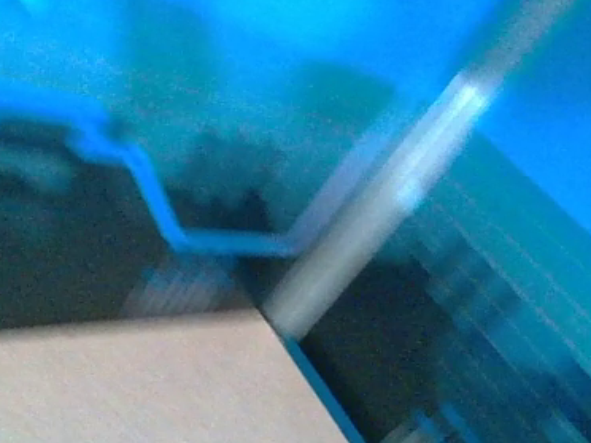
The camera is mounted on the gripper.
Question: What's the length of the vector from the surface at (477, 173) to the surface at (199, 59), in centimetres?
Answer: 40.0

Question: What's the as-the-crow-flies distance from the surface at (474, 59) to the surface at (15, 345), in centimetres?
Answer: 62.8

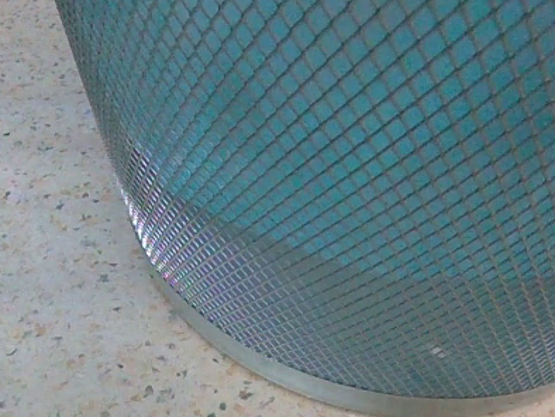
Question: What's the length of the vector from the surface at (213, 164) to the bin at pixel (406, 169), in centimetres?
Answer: 3.8

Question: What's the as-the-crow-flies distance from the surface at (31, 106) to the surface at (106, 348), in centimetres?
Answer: 14.6

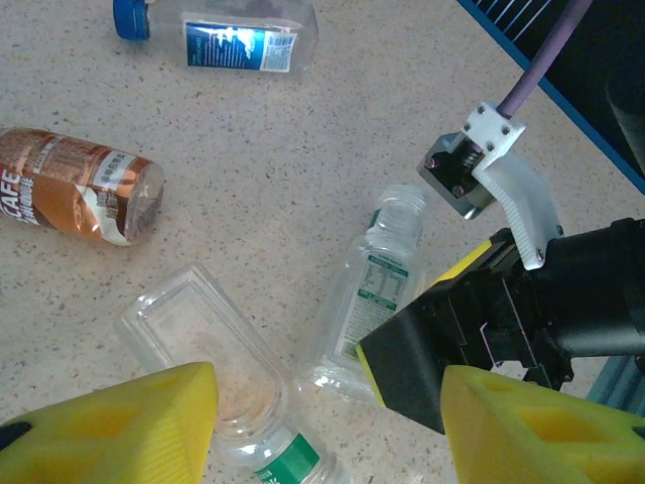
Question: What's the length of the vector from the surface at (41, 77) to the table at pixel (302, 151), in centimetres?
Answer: 21.2

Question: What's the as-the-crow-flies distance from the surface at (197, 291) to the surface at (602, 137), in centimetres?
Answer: 56.1

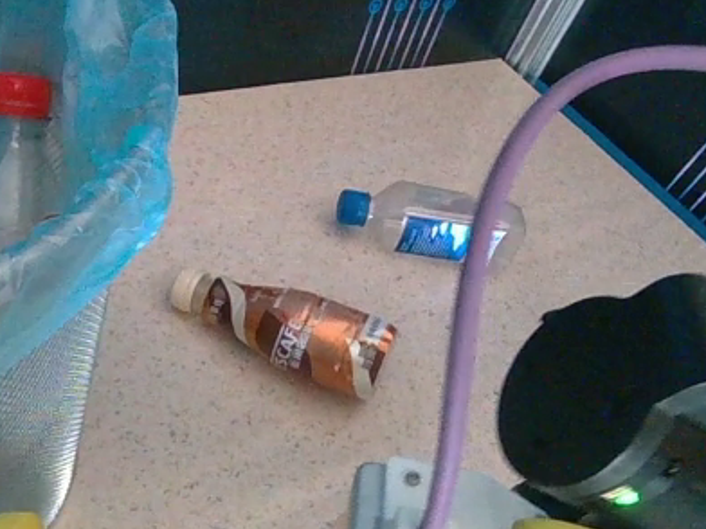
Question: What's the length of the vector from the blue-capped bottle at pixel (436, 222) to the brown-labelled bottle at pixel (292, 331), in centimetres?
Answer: 19.1

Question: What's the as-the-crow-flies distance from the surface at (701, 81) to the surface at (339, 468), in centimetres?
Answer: 63.3

